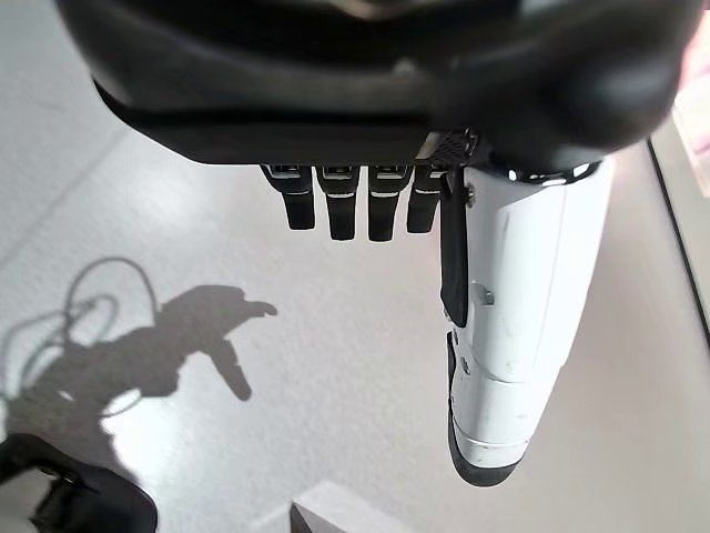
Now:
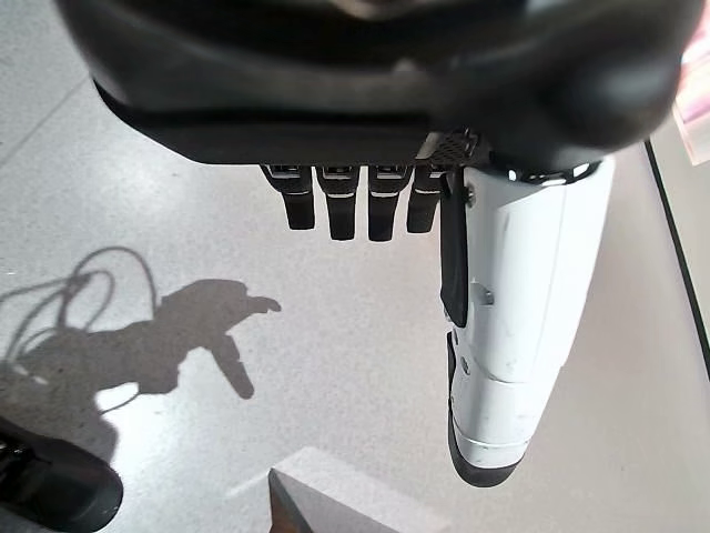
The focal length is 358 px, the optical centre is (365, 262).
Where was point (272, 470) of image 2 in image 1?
[292, 503]
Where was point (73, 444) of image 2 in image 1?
[111, 473]
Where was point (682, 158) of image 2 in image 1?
[695, 192]
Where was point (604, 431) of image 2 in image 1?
[613, 470]
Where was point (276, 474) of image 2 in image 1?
[296, 508]
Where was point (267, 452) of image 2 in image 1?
[287, 484]
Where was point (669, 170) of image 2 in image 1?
[681, 204]
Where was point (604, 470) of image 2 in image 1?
[612, 509]
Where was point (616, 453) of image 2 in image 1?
[625, 493]
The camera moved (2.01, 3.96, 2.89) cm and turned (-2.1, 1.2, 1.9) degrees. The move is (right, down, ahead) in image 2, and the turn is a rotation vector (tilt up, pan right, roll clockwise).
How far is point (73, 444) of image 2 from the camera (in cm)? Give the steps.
Match in image 1: (111, 473)
Lens distortion: small
Corrected for the turn = (111, 473) rotated by (2.1, -1.2, -1.9) degrees = (112, 467)
Disparity in x = 112 − 73 = 39 px
Pixels from centre = 112 − 365 = -253 px
Depth = (focal length × move right − pixels from centre × move ahead) ÷ disparity = (358 × 2.01 − (-253) × 2.89) ÷ 39 = (719.58 − (-731.17)) ÷ 39 = 1450.75 ÷ 39 = 37.2 cm
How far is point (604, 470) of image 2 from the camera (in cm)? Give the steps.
Match in image 1: (612, 509)
Lens distortion: small
Corrected for the turn = (612, 509) rotated by (2.1, -1.2, -1.9) degrees = (603, 479)
Disparity in y = 479 − 470 = 9 px, too small to triangulate
Depth ≈ 75.7 cm
